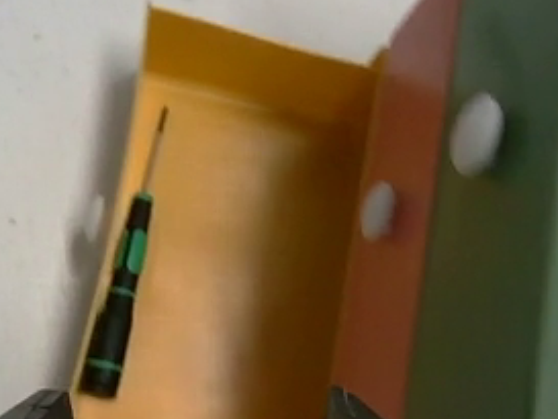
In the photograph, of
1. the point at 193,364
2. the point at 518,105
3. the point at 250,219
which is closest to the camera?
the point at 518,105

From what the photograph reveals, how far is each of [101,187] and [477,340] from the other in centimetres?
23.2

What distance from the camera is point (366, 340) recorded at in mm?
284

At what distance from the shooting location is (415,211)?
10.74 inches

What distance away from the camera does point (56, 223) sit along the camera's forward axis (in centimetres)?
37.6

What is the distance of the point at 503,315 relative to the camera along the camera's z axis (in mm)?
196

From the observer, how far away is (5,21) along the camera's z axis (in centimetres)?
40.0

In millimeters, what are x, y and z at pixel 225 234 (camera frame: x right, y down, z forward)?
(-26, 13, 396)

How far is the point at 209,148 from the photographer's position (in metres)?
0.408

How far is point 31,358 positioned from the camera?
0.355 meters

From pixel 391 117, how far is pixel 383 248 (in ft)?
0.197

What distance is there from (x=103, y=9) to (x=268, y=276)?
159 millimetres

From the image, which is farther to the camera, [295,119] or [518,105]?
[295,119]

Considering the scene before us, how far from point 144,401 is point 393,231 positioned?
0.150 meters

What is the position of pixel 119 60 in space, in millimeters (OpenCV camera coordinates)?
(-80, -74, 410)

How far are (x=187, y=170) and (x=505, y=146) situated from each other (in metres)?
0.208

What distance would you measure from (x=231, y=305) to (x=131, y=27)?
15.0 centimetres

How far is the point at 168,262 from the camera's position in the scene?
0.384 m

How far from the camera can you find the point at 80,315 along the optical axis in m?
0.367

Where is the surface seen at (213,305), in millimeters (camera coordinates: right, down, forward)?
(-32, 47, 384)

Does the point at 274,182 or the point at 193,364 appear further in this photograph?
the point at 274,182

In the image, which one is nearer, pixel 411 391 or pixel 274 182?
pixel 411 391

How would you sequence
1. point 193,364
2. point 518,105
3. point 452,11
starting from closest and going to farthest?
point 518,105 → point 452,11 → point 193,364
